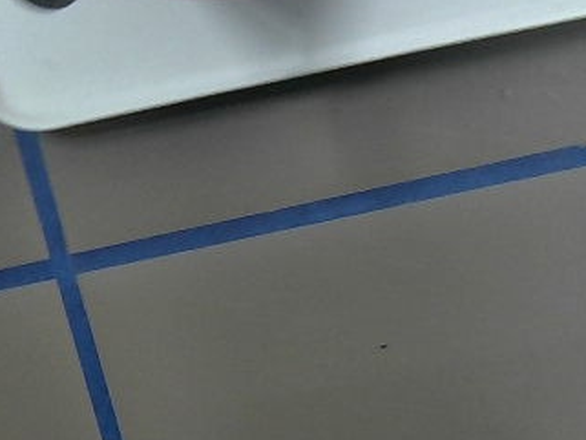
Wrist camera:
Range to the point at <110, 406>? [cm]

39.8

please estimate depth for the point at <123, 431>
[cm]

40.0

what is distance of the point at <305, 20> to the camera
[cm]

35.9

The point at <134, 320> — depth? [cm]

39.0

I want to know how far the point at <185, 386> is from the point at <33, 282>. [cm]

8.6

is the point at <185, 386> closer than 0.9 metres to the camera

yes

